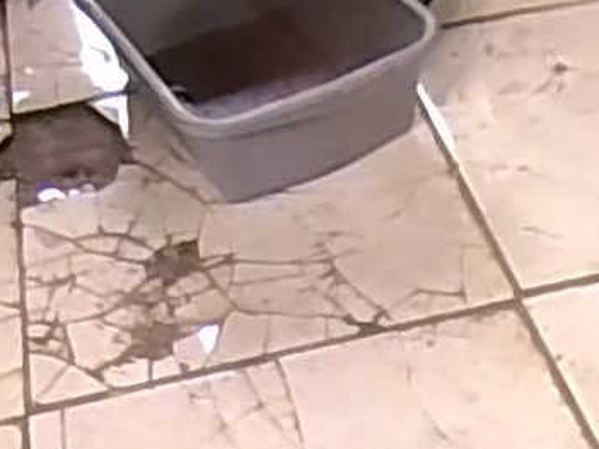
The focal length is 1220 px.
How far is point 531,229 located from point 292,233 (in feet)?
0.685

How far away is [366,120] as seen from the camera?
1.049 metres

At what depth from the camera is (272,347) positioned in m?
0.975

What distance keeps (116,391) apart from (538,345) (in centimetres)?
33.3

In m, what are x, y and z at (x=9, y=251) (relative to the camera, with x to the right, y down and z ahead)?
(-0.260, 0.024, 1.095)

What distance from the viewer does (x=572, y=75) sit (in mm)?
1200

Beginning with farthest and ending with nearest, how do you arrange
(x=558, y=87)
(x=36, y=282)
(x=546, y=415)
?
(x=558, y=87), (x=36, y=282), (x=546, y=415)

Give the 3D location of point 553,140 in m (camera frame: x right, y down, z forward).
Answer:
(0.236, -0.078, 1.127)

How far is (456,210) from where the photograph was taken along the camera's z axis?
107.6 centimetres

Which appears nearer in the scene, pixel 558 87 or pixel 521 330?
pixel 521 330

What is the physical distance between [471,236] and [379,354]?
0.500ft

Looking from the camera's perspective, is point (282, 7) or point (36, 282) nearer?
point (36, 282)

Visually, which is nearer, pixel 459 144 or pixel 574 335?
pixel 574 335

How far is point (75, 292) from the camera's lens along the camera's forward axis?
3.452 ft

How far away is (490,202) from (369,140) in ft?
0.395

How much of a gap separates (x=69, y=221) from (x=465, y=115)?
388 millimetres

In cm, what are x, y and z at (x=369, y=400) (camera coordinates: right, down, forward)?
(5.3, 13.3, 93.0)

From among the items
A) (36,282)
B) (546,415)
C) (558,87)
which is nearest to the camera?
(546,415)

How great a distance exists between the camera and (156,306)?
1.033 m

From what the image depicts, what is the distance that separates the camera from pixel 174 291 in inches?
41.10

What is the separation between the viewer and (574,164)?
1.099 meters

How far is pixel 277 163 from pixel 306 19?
28.7 centimetres

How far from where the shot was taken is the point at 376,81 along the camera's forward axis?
1042mm
